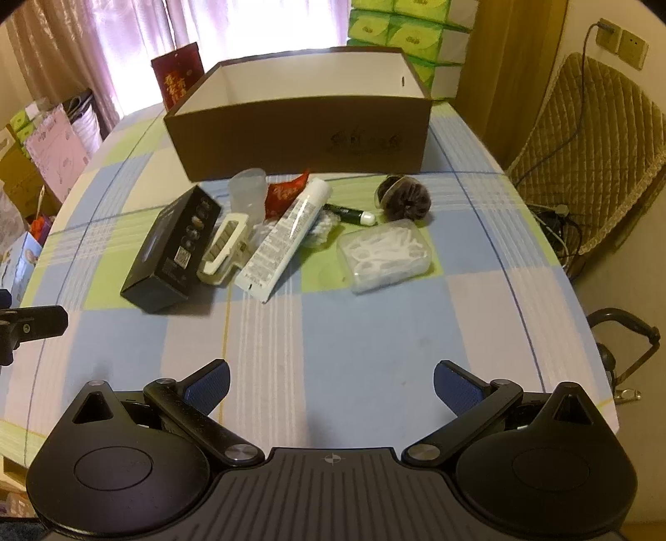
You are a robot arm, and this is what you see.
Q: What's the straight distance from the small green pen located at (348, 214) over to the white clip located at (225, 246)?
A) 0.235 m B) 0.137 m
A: B
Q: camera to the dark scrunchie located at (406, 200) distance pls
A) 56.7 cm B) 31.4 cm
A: B
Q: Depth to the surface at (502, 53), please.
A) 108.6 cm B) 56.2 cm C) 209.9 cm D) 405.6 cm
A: B
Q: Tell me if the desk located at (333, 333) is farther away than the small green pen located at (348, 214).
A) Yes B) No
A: B
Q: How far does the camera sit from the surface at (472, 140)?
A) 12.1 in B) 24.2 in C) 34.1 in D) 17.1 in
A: D
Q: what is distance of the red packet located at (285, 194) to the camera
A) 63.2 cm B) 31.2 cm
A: B
